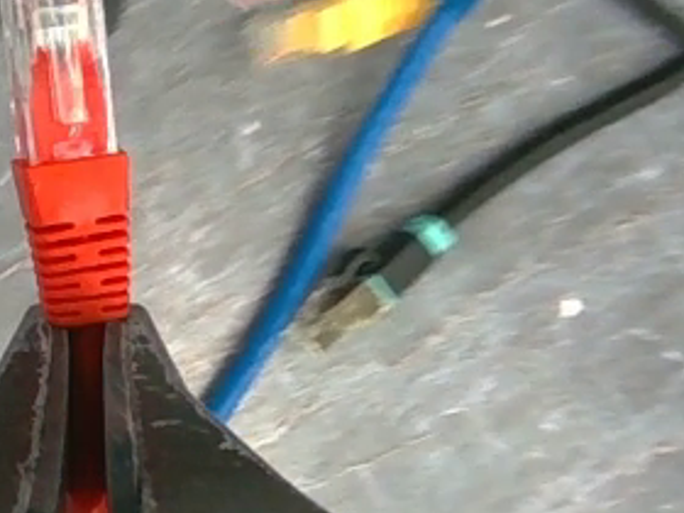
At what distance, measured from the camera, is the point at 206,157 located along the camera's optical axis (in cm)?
24.7

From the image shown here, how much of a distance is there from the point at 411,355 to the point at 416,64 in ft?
0.233

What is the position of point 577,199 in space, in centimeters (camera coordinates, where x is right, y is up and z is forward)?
(5.8, 1.5, 29.2)

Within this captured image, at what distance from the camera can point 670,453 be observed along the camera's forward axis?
306 mm

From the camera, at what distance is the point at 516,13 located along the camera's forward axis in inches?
11.13

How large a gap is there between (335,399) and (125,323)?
0.137 meters

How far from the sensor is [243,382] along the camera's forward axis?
0.248 m

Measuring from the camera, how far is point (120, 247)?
5.06 inches

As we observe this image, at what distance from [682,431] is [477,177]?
3.55 inches

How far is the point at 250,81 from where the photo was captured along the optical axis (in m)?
0.252

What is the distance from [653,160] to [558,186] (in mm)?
30

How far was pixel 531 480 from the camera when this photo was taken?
28.8cm

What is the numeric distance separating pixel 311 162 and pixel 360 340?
45 mm

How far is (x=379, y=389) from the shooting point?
269mm

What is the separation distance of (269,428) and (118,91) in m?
0.087

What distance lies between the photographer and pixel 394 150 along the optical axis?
26.9 centimetres

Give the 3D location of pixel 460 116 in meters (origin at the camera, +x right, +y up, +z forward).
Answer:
(0.028, 0.035, 0.276)

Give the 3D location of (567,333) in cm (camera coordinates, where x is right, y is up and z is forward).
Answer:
(5.5, -1.9, 29.1)
